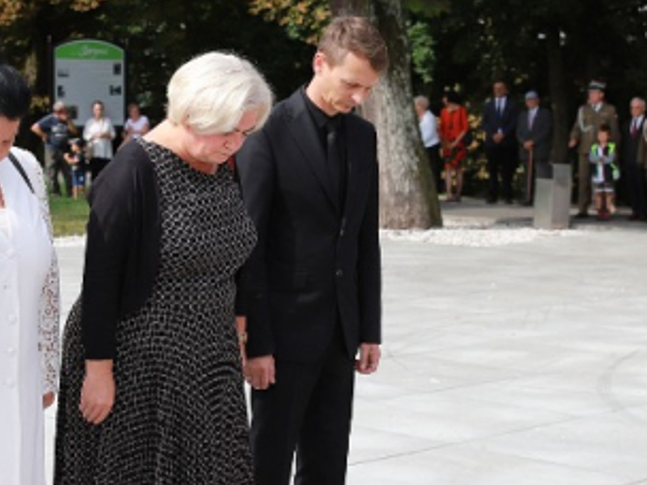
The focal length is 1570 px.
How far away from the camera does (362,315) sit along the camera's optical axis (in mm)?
5313

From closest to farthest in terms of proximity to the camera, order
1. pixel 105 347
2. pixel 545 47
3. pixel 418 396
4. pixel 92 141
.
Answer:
pixel 105 347, pixel 418 396, pixel 92 141, pixel 545 47

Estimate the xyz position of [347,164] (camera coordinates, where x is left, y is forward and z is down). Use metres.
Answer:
(-0.08, 5.21, -0.26)

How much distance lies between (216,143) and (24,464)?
1072 millimetres

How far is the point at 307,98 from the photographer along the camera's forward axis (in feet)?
17.1

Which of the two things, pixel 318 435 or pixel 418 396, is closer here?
pixel 318 435

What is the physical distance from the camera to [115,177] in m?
4.53

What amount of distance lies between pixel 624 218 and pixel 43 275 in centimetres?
2180

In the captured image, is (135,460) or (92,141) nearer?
(135,460)

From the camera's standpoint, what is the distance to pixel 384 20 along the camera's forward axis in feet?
69.9

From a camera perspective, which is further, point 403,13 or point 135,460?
point 403,13

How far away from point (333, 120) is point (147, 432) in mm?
1318

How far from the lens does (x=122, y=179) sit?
14.8 feet

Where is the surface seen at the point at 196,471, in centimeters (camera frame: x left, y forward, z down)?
(37, 453, 66)

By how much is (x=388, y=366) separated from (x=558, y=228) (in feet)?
41.0

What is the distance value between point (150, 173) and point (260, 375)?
2.65ft

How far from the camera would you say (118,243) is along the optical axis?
4479 millimetres

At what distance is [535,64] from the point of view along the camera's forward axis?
106 ft

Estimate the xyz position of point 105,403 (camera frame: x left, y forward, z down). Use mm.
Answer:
(622, 4451, 459)

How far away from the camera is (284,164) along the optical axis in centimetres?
512

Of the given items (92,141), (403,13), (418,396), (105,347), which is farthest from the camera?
(92,141)

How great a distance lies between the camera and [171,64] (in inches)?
1546

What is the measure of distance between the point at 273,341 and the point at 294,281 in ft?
0.68
